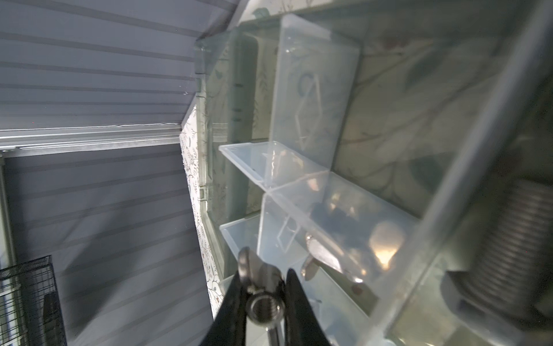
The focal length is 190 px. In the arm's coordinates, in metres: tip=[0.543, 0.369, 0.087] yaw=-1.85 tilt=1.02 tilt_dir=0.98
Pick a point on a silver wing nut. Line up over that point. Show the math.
Silver wing nut: pixel (263, 310)
Going straight down, the gripper lands at: (348, 236)
Offset right in the image ~ 0.015 m, after correcting for the viewing angle (in raw pixels, the point is left of the landing spot)
Offset up in the image ~ 0.001 m
Image right, in the arm's axes = (cos(yaw), sin(yaw)) = (cos(-1.85), sin(-1.85)) = (-0.276, -0.961)
Image up, in the arm's axes = (-sin(yaw), cos(yaw)) = (0.961, -0.276)
Move = offset right * image right + offset up * image up = 0.015 * (-0.276, -0.961) + 0.001 * (0.961, -0.276) = (-0.003, -0.015) m
Goal = tip + move = (0.543, 0.369) + (-0.003, -0.015) = (0.540, 0.354) m
Length of the move = sqrt((-0.003)**2 + (-0.015)**2) = 0.015 m
Lined up to begin with (within 0.02 m)? 0.015 < 0.02, so yes
